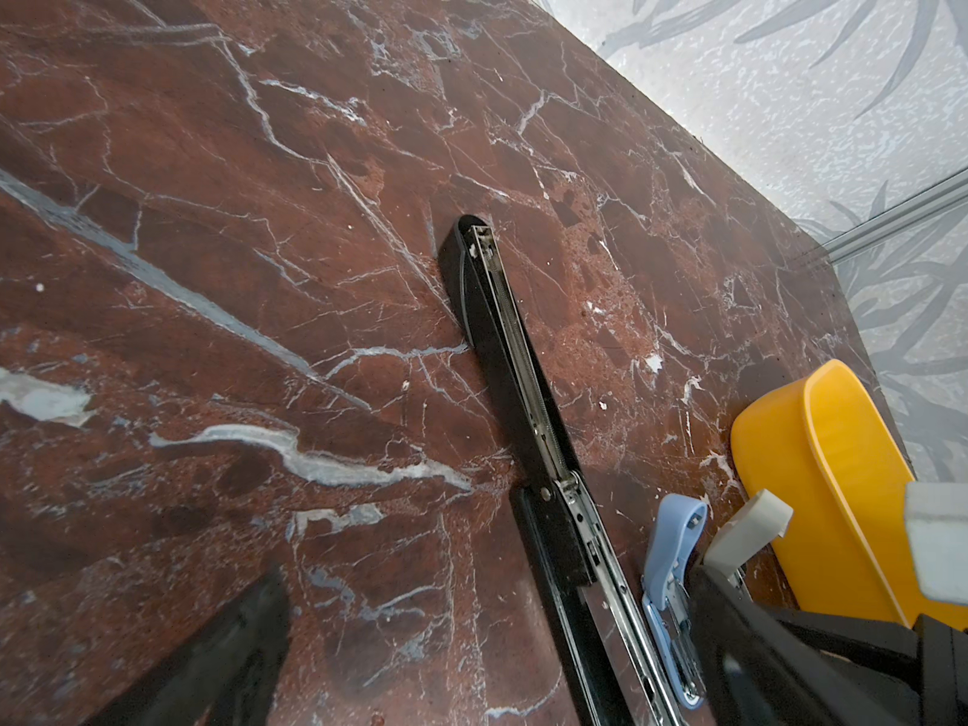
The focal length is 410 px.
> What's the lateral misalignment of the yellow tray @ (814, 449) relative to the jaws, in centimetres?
right: 21.9
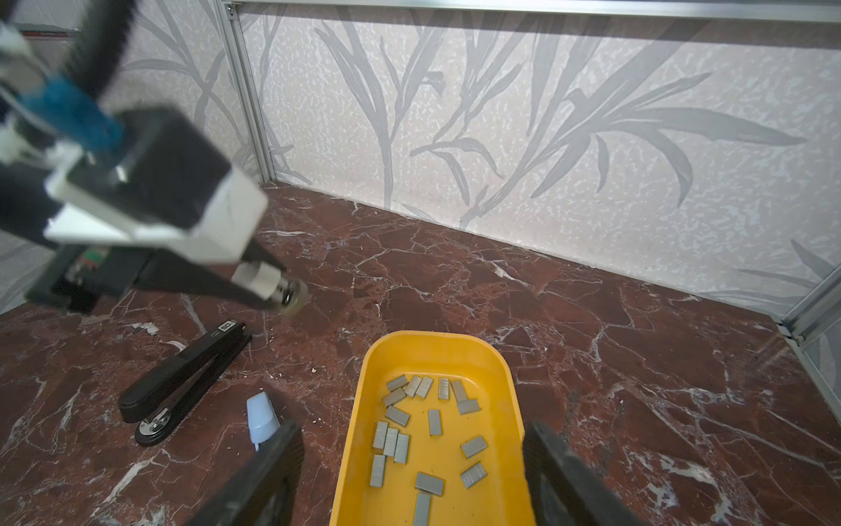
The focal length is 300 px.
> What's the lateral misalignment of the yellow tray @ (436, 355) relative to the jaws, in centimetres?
right: 3.8
